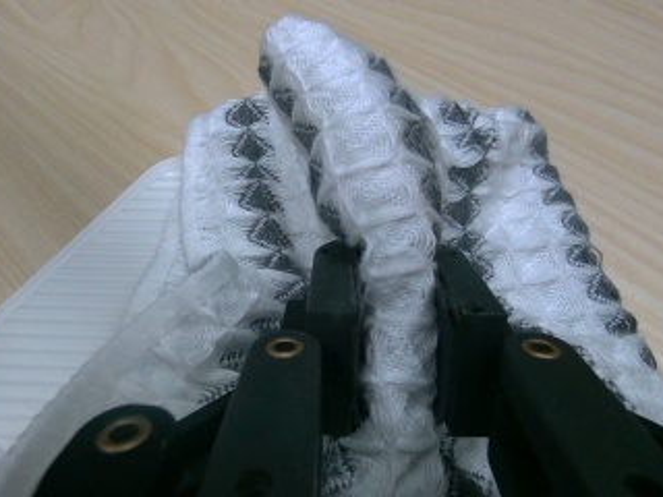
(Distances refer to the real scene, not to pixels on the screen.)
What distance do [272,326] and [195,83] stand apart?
13.2 cm

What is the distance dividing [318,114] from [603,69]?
15.8 centimetres

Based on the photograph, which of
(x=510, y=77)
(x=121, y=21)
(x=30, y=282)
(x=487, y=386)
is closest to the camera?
(x=487, y=386)

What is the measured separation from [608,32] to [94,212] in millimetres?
219

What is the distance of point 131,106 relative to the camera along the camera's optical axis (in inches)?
7.10

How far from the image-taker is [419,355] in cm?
7.6

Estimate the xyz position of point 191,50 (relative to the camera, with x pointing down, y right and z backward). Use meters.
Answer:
(-0.086, -0.060, -0.196)

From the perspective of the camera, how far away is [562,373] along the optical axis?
0.195 feet

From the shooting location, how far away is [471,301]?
0.069m

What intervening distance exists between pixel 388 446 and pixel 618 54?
19.1cm

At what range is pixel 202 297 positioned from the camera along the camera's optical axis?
95 millimetres

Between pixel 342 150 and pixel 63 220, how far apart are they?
0.394 ft

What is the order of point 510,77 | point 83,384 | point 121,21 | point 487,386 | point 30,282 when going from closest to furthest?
point 487,386 → point 83,384 → point 30,282 → point 510,77 → point 121,21

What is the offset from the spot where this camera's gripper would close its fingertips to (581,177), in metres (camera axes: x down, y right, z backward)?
(-0.031, 0.073, -0.039)

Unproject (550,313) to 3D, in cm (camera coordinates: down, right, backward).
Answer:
(1.4, 4.6, -9.3)

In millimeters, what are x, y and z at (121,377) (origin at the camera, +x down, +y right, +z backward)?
(26, -43, -93)

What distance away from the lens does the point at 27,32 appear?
0.688 feet

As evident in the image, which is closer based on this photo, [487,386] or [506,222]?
[487,386]

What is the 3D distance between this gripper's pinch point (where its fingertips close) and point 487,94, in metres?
0.103

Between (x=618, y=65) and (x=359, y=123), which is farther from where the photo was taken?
(x=618, y=65)

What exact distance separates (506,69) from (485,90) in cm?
1.6

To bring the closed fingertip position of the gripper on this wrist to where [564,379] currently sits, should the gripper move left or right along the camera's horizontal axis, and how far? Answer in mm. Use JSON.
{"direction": "right", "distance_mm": 18}

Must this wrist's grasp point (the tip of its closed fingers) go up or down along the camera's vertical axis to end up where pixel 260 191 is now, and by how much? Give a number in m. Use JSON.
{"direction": "up", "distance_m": 0.019}

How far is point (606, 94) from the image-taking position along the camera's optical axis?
171 millimetres

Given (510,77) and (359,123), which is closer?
(359,123)

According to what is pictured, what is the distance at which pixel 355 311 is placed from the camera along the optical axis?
2.72 inches

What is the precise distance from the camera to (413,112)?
0.082 metres
